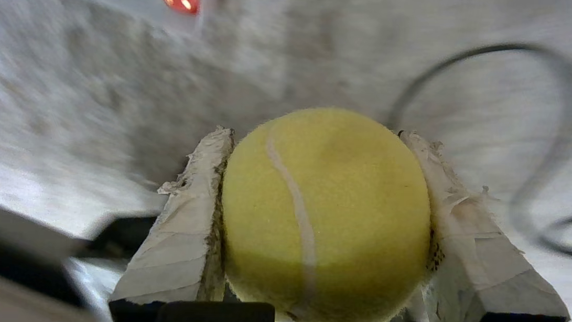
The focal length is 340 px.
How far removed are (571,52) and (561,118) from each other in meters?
0.08

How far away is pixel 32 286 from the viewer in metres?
1.07

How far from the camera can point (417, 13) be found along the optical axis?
0.38 meters

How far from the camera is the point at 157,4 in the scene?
423mm

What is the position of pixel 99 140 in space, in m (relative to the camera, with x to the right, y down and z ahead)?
(-0.366, -0.040, 0.660)

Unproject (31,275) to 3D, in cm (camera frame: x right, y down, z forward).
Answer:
(-83.0, 37.4, 108.9)

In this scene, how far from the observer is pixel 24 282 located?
1073 millimetres

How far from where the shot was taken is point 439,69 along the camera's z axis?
407mm

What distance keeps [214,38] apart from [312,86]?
0.494ft

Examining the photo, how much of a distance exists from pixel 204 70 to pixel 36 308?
890mm

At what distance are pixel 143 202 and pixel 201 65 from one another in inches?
15.63

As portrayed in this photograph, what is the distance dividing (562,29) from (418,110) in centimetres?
16.6

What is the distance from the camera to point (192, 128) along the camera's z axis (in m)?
0.58

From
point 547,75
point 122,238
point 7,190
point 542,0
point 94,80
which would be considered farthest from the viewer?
point 7,190

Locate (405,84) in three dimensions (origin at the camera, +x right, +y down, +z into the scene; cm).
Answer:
(15.2, -9.8, 43.0)

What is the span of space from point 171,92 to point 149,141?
13.2cm

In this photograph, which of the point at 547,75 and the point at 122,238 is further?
the point at 122,238

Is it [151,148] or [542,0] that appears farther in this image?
[151,148]

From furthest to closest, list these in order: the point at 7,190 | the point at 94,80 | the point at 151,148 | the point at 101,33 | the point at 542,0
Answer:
the point at 7,190, the point at 151,148, the point at 94,80, the point at 101,33, the point at 542,0

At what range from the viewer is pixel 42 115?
0.66 m

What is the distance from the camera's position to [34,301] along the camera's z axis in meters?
0.93

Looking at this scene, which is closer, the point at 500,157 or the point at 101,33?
the point at 500,157

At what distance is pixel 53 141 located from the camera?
70.0cm
